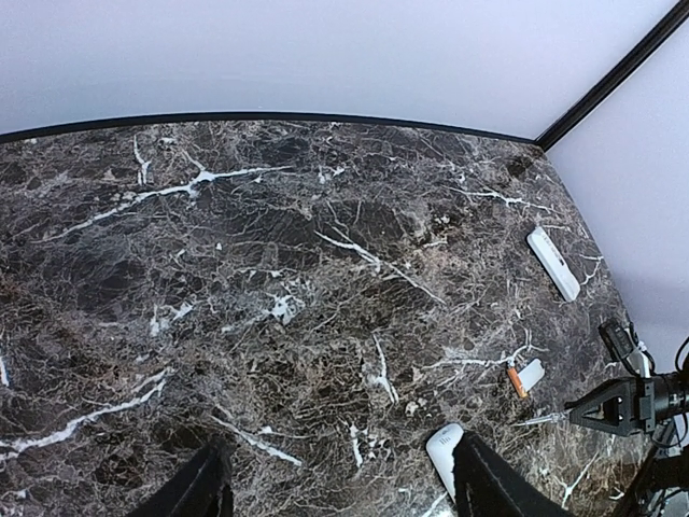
Q: Judge whether the spot at pixel (462, 233) lies more than 79 cm away from the camera. True or false?
A: false
Q: Judge whether the spot at pixel (357, 70) lies more than 100 cm away from the camera. True or false?
A: false
Q: Judge whether the spot at pixel (135, 39) lies more than 20 cm away from the camera. True or false?
A: true
Q: Judge whether the spot at pixel (392, 173) lies more than 80 cm away from the camera. True or false?
A: false
Q: Judge whether the spot at pixel (338, 171) lies more than 20 cm away from the camera. True or false?
A: true
Q: Judge whether the spot at pixel (198, 407) lies more than 40 cm away from the camera. True or false?
A: false
Q: Please tell me the depth of the spot at pixel (345, 335) as seen from the camera. Use a full sentence.
A: Measured from the camera, the spot at pixel (345, 335) is 35.0 cm away.
Q: What is the distance between the spot at pixel (462, 233) and the spot at pixel (392, 173), measured point to point? Use a full sentence.
A: A string stretched from the spot at pixel (462, 233) to the spot at pixel (392, 173) would measure 12.5 cm.
